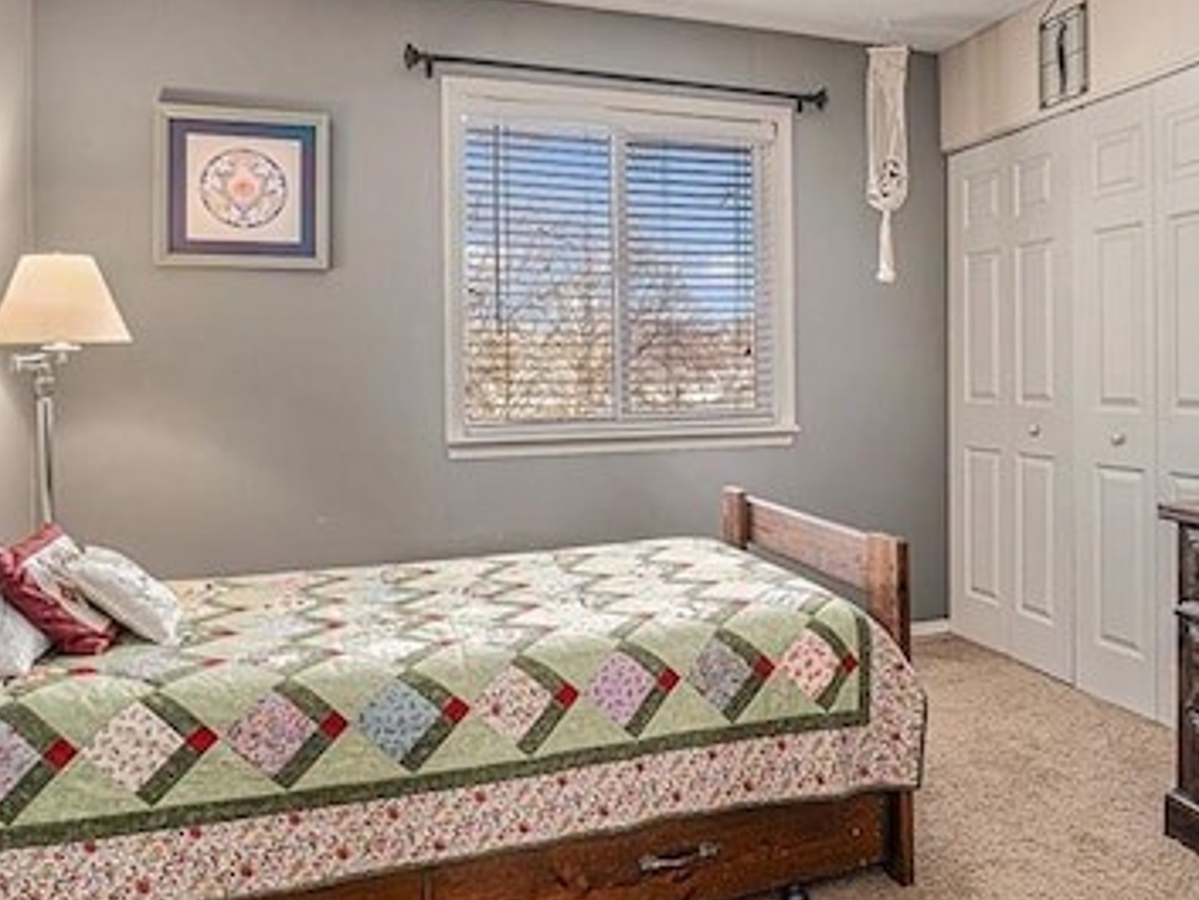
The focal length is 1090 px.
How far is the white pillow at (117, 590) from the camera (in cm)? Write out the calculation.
Edge pixels: (69, 559), (180, 639)
Physical size ≈ 28.4 cm
Size in pixels = sqrt((180 - 69)^2 + (639 - 559)^2) = 137 px
Depth = focal length * physical size / size in pixels = 1090 * 28.4 / 137 = 226.0 cm
